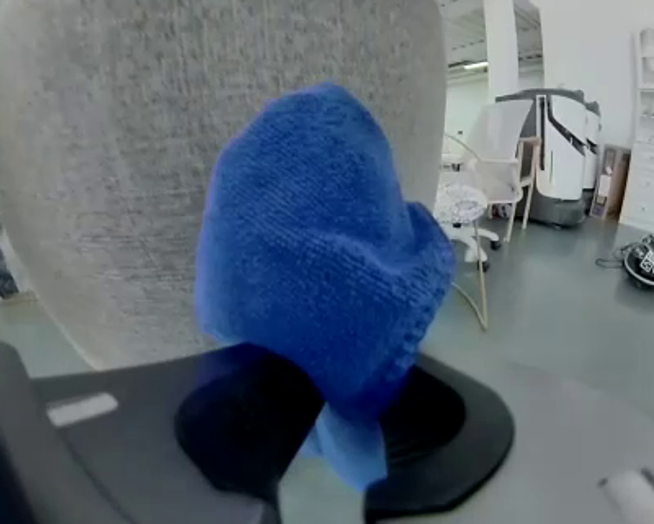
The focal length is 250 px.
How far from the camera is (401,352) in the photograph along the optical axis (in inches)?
2.96

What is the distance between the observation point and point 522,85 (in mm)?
3555

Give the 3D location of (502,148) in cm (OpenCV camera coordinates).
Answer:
(89.1, -54.6, 97.6)

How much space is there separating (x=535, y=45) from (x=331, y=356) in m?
6.030

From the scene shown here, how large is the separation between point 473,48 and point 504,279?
206.35 inches

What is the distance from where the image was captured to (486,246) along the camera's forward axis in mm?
1389

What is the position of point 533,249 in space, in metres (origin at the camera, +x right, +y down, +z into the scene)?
(1.299, -0.024, 1.268)

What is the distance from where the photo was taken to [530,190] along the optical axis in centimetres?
140.8

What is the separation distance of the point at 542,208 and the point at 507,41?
5.596ft

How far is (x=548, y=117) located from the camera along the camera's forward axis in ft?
3.847

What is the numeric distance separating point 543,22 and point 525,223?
2.649 m

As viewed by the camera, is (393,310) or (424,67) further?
(424,67)

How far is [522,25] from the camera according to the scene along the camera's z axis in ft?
6.668

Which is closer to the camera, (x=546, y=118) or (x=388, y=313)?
(x=388, y=313)

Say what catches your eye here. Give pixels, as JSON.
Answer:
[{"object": "blue cloth", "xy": [316, 231]}]

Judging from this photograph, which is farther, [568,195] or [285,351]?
[568,195]

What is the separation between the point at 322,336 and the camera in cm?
7.8

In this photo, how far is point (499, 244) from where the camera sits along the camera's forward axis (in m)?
1.344
